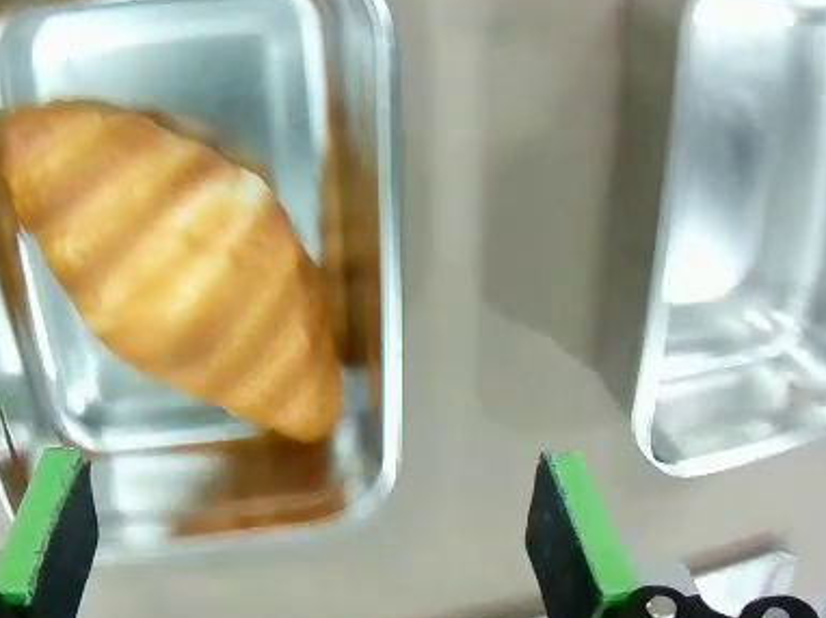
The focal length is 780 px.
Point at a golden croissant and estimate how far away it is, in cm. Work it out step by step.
Location: (182, 264)
Endpoints: (90, 325), (278, 202)
Apparent size = √((278 − 90)² + (325 − 202)²) = 225 px
Physical size ≈ 6.7 cm
Depth = focal length × physical size ÷ apparent size = 780 × 6.7 ÷ 225 = 23.2 cm
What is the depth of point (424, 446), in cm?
30.6
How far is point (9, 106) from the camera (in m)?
0.233
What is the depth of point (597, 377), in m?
0.304
